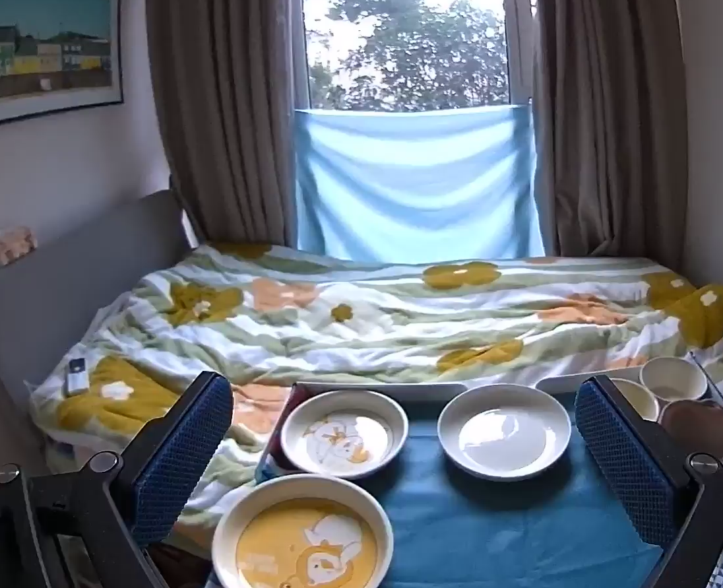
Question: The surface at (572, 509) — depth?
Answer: 41.2 centimetres

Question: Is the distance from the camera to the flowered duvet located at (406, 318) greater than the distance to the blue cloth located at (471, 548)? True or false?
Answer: true

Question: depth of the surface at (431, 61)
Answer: 156.9 centimetres

